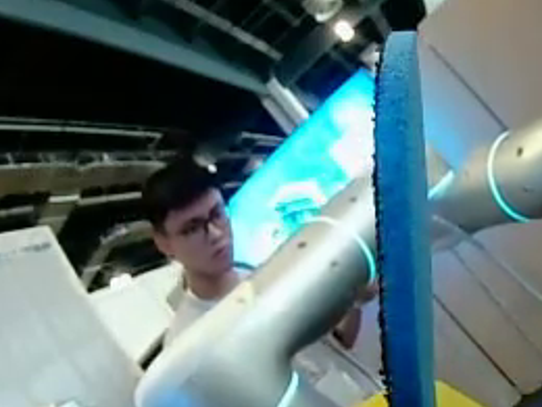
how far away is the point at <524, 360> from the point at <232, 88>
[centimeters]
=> It comes to 643cm.
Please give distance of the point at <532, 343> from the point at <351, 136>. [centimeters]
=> Estimated: 134cm.
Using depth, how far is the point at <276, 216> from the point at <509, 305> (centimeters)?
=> Just about 117cm.
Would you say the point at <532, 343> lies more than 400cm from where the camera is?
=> No.
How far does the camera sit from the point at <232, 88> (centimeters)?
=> Roughly 733cm from the viewpoint.
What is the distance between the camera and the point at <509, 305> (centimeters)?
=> 181cm from the camera.
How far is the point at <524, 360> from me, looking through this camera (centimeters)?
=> Roughly 183cm.
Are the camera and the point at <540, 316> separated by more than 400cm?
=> No.
